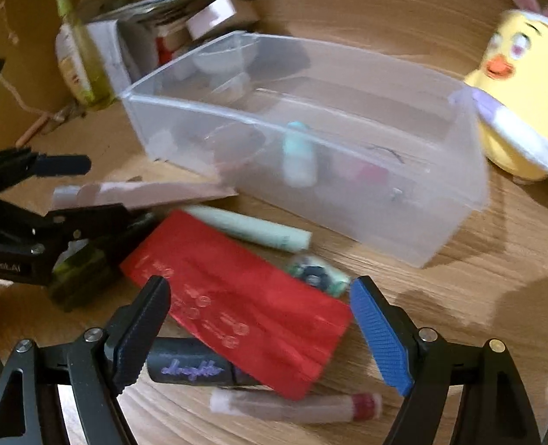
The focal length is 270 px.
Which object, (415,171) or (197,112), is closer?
(415,171)

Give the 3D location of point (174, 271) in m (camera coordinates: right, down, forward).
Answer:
(-0.053, 0.027, 0.134)

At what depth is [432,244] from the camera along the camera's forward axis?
13.3 centimetres

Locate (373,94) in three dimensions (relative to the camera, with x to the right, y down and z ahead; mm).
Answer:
(101, -126, 233)

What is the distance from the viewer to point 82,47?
0.25m

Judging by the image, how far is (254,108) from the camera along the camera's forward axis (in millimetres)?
276

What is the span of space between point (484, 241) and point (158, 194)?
250mm

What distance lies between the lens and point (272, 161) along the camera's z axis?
0.15 metres

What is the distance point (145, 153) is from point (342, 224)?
20.5 cm

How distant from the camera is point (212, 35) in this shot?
287mm

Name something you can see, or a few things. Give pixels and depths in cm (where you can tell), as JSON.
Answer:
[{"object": "red pouch", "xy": [242, 305], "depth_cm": 12.5}, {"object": "teal tube", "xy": [298, 158], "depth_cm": 14.1}, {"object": "mint tube", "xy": [251, 228], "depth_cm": 16.9}, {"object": "slim pink tube", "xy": [298, 407], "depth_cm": 10.5}, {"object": "yellow plush chick", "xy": [533, 96]}, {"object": "clear plastic bin", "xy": [350, 165]}]

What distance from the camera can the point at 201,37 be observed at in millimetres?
286

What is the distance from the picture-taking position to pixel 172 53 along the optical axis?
11.56 inches

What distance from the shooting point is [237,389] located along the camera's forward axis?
11.2 cm

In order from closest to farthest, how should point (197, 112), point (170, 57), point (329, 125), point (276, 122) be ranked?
1. point (276, 122)
2. point (197, 112)
3. point (329, 125)
4. point (170, 57)

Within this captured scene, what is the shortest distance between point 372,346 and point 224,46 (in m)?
0.30

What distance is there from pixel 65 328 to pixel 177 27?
0.37 meters

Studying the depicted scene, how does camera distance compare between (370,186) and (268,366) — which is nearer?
(268,366)
